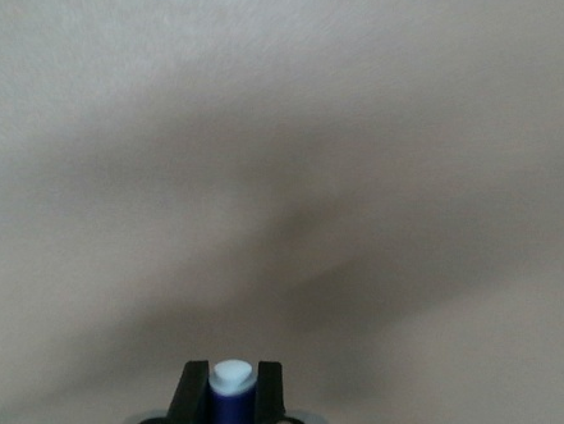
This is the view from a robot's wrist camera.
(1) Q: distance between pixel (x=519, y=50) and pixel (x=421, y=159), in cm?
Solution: I'd say 4.9 cm.
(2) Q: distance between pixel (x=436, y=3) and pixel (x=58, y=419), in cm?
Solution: I'd say 20.8 cm.
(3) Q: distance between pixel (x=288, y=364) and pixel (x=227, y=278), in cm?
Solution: I'd say 4.3 cm.
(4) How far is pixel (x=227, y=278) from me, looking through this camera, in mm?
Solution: Somewhere near 183 mm.
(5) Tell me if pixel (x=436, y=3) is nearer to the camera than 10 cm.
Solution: No
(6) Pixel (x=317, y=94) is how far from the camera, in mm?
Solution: Around 169 mm.
